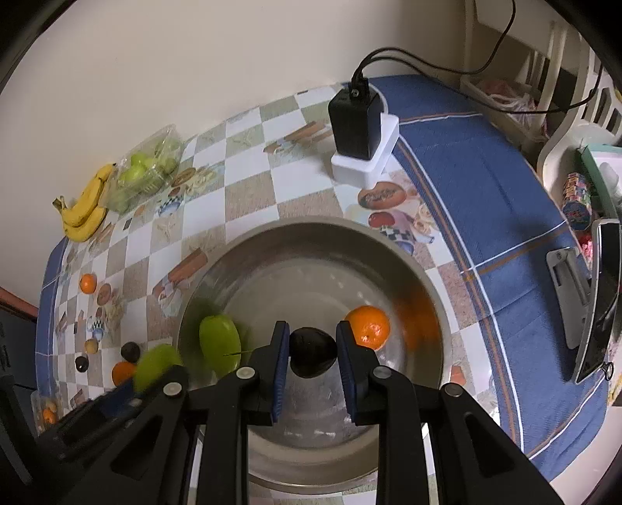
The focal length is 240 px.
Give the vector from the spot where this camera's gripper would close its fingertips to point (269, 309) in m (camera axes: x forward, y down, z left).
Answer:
(0.089, 0.003, 0.039)

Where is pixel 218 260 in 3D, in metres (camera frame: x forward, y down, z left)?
(0.213, -0.006, 0.086)

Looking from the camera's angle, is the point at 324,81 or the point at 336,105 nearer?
the point at 336,105

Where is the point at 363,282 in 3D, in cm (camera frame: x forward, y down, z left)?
(20.6, 1.3, -4.7)

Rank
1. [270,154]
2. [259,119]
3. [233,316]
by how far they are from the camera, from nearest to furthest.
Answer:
[233,316]
[270,154]
[259,119]

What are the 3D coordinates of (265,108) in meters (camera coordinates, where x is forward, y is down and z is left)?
(0.350, -0.282, 0.078)

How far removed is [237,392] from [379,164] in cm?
24.3

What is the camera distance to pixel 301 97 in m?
0.34

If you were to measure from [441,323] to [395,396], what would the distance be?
0.11 meters

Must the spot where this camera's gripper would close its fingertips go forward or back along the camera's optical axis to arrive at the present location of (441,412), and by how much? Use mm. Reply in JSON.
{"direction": "back", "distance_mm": 70}

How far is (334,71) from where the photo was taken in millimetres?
325

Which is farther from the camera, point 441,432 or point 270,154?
point 270,154

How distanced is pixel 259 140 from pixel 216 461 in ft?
1.22

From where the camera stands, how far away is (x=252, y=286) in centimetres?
22.8

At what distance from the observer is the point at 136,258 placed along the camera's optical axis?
0.29 metres

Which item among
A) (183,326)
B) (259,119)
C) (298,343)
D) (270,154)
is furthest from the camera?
(259,119)

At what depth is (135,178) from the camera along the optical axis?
307 millimetres

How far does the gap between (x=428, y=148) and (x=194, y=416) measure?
33.5cm

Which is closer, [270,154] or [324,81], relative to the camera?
[270,154]

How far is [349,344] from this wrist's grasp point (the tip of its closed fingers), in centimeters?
3.4

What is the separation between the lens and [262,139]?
317 millimetres

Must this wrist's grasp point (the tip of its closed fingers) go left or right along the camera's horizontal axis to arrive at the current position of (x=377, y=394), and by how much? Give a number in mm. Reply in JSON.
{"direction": "right", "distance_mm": 22}

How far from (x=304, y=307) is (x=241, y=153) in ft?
0.82

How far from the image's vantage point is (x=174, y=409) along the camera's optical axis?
55 mm

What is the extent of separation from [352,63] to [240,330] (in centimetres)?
46.9

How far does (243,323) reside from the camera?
8.57 inches

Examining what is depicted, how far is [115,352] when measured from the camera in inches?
9.55
